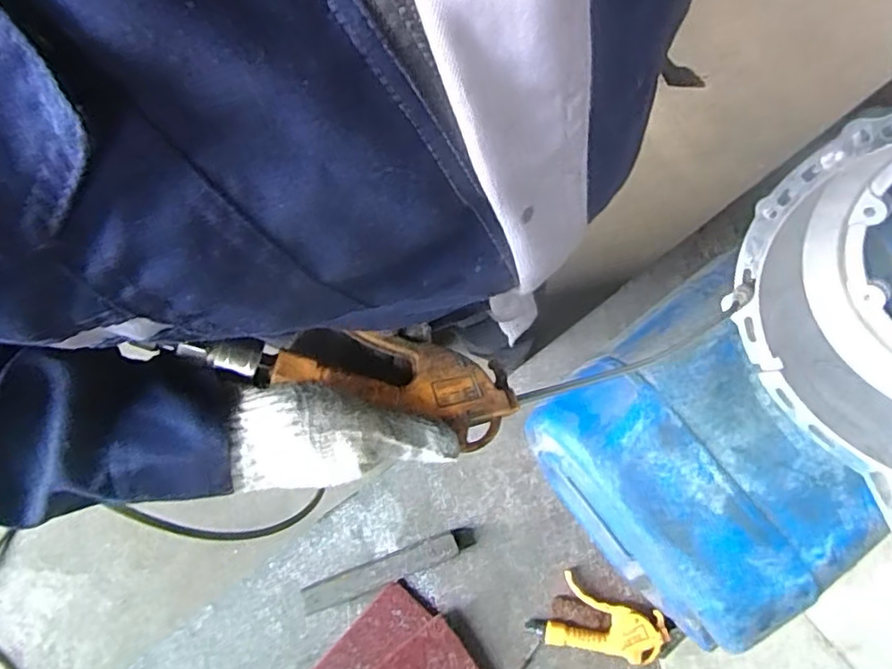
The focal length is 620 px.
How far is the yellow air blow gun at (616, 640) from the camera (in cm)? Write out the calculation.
Edge pixels: (564, 577), (674, 628)
True size ~ 14.3 cm
Size in pixels = sqrt((674 - 564)**2 + (628 - 577)**2) = 121 px
Distance = focal length * true size / size in pixels = 620 * 14.3 / 121 = 73.3 cm
